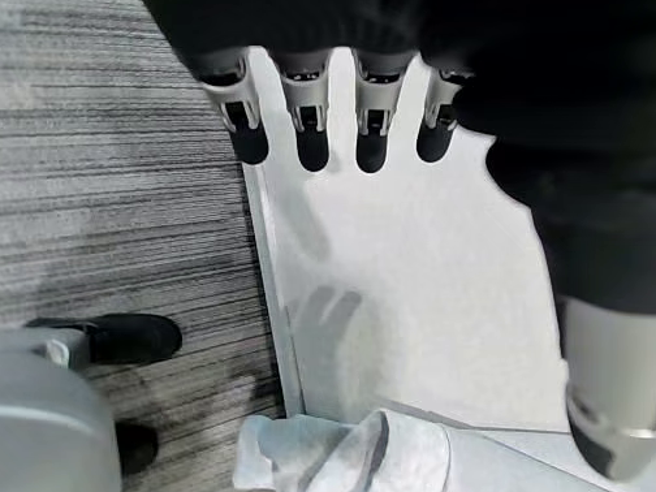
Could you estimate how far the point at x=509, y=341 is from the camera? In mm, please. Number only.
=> 298
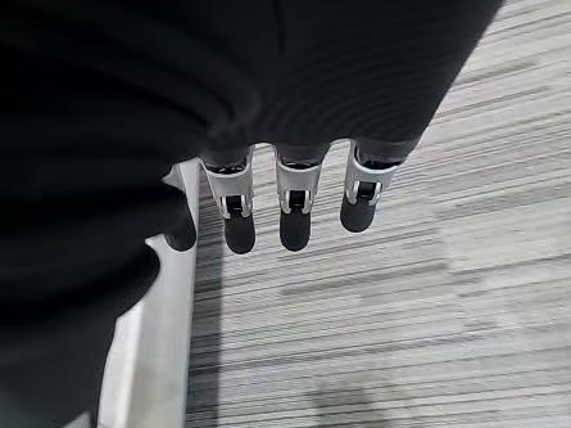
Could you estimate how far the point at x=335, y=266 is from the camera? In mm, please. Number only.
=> 683
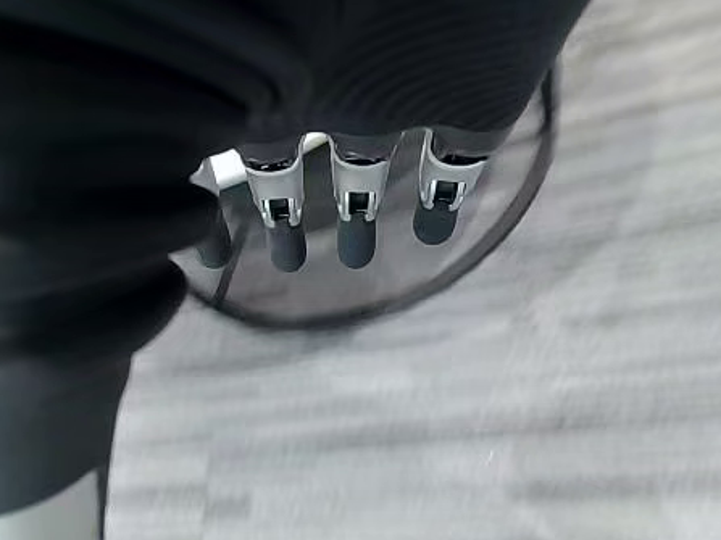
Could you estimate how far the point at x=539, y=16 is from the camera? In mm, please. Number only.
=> 75
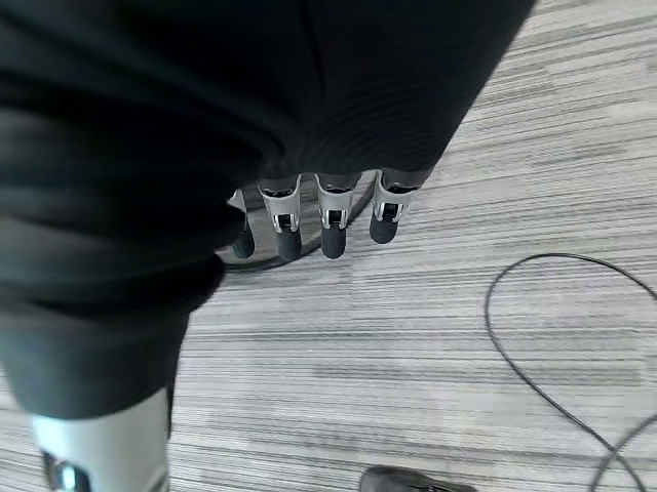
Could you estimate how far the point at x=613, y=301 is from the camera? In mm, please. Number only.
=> 509
